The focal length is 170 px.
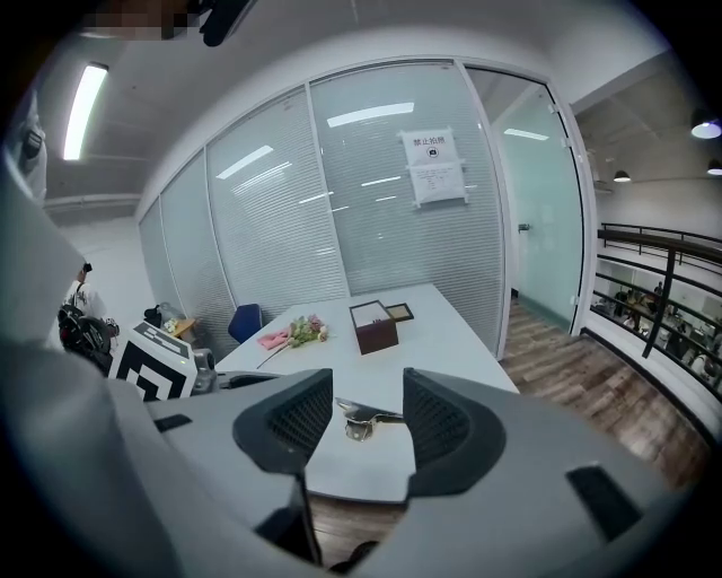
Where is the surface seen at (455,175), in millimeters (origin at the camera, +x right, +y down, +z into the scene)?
(567, -715, 873)

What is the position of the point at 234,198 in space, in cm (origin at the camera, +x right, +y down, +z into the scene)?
(-107.4, -77.1, 112.4)

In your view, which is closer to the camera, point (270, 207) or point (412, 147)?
point (412, 147)

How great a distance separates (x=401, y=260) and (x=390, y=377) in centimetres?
81.2

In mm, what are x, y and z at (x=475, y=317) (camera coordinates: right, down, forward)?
(825, 198, 1131)

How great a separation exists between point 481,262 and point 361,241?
0.82 meters

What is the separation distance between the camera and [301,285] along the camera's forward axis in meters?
1.23

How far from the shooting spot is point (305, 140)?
36.66 inches

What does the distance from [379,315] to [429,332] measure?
0.19 m

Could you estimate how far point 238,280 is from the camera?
4.363 feet

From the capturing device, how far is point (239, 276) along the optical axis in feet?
4.31

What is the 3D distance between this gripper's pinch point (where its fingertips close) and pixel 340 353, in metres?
0.49

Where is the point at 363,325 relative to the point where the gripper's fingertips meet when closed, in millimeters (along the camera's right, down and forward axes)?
(8, 54, 413)

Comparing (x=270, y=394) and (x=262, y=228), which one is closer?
(x=270, y=394)

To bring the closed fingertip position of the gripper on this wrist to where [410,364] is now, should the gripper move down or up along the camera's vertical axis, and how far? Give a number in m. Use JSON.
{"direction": "down", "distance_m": 0.151}

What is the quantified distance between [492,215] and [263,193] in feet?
5.32

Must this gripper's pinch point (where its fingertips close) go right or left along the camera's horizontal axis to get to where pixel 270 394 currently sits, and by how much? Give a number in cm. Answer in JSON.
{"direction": "left", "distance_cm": 3.8}

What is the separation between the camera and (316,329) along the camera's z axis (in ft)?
2.26

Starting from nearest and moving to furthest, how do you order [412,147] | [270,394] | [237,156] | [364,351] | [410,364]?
[270,394], [410,364], [364,351], [412,147], [237,156]

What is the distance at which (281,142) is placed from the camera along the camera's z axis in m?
0.95

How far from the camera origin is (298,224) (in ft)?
3.63

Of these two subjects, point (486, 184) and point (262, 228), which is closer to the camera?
point (486, 184)

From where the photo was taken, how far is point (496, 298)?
42.19 inches

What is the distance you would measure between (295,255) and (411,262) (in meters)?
0.81

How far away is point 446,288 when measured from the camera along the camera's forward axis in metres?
1.10

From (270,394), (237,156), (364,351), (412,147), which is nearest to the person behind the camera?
(270,394)

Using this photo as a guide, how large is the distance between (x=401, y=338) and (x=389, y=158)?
104.3 centimetres
